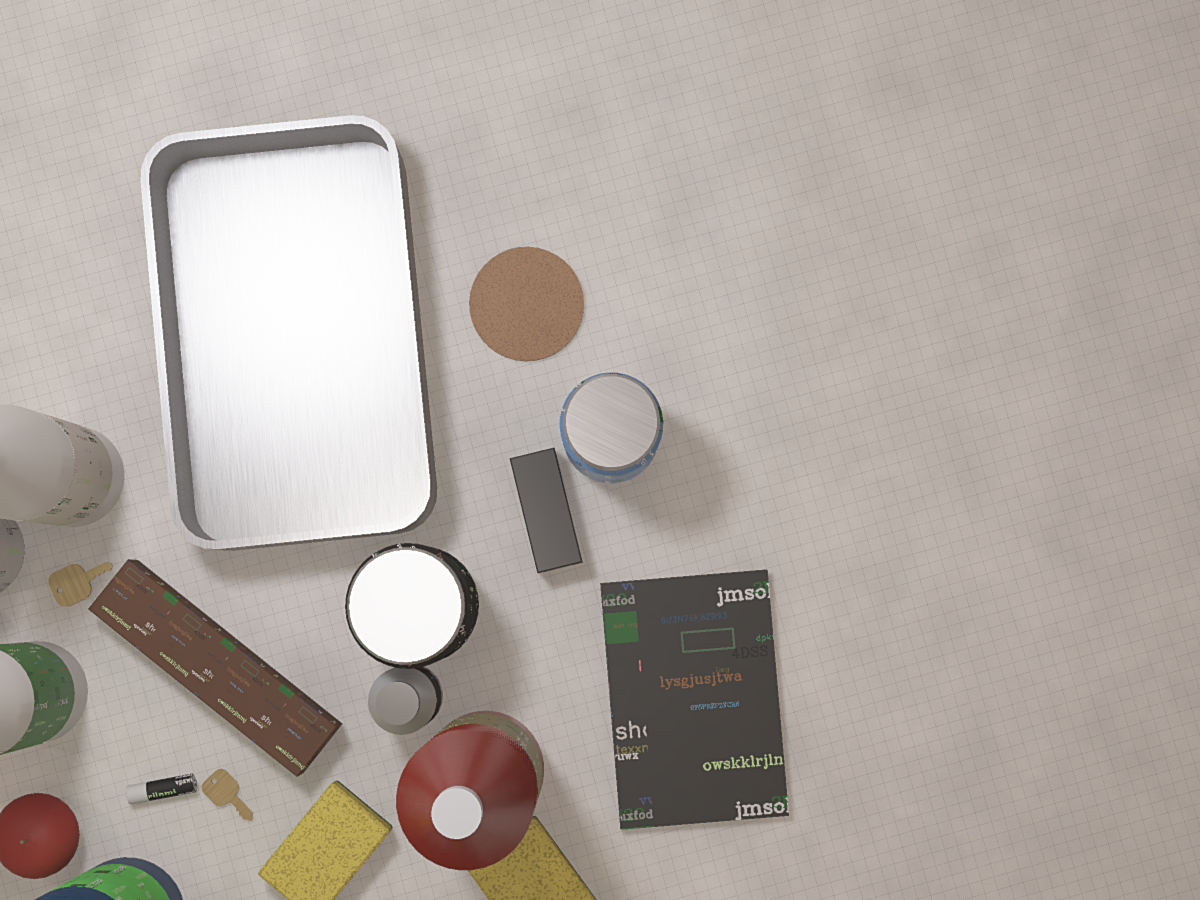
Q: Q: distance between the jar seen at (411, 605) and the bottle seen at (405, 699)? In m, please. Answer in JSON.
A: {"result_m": 0.07}
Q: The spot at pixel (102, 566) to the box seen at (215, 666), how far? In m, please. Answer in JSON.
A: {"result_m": 0.12}
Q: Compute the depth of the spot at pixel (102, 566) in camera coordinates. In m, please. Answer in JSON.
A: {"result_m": 1.59}
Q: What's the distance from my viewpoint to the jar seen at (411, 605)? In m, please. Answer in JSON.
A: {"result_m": 1.46}
